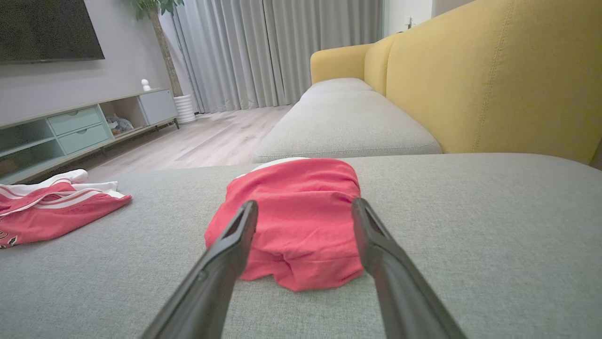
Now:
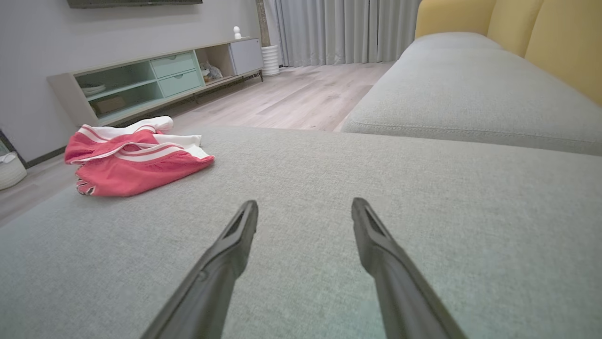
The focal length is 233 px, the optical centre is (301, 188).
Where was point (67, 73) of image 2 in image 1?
out of view
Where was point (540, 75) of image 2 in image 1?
[387, 108]
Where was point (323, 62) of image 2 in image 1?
[238, 107]
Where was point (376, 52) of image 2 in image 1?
[284, 97]
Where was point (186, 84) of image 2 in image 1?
[91, 139]
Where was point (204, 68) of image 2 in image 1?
[112, 121]
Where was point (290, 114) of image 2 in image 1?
[210, 157]
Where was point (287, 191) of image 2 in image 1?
[194, 208]
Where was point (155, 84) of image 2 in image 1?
[54, 141]
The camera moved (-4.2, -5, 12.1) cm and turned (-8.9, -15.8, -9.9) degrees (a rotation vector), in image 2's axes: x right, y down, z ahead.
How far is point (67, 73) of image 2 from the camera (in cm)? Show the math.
In image 1: out of view, so can't triangulate
Depth by eye ≈ 136.4 cm
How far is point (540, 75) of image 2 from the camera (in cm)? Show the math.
In image 1: (387, 108)
Lens distortion: too large to triangulate
Depth by eye ≈ 65.2 cm
